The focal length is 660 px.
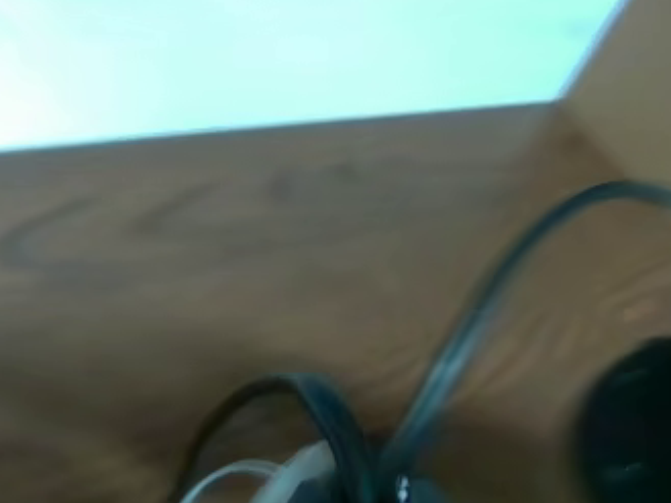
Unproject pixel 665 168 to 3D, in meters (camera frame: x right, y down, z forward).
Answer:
(0.451, -0.114, 0.886)

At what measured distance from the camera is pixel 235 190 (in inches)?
24.29

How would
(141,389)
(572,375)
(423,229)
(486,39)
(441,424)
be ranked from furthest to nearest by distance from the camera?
1. (486,39)
2. (423,229)
3. (572,375)
4. (441,424)
5. (141,389)

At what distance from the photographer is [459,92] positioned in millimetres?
841

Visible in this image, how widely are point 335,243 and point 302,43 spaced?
0.194 metres

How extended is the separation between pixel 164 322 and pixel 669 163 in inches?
28.24

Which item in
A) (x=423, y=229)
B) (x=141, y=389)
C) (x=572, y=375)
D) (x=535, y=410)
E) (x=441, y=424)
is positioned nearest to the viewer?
(x=141, y=389)

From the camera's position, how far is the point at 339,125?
751mm

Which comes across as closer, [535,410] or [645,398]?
[645,398]

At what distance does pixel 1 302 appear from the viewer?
45.8 cm

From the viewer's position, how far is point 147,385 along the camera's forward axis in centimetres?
45.3

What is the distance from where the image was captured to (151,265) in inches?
20.63

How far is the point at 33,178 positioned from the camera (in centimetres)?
54.3

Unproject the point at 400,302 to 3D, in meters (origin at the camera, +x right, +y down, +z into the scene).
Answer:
(0.059, 0.046, 0.594)

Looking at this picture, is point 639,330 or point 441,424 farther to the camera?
point 639,330

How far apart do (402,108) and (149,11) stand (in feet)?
1.163

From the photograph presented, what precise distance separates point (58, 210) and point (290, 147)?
245 mm

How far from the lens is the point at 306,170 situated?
0.675 meters

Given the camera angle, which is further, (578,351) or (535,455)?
(578,351)

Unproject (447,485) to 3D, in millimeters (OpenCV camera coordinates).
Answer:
(84, 174, 481)

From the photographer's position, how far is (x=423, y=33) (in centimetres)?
72.1

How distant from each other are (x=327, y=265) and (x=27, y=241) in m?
0.239

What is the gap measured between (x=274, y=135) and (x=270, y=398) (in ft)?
1.019
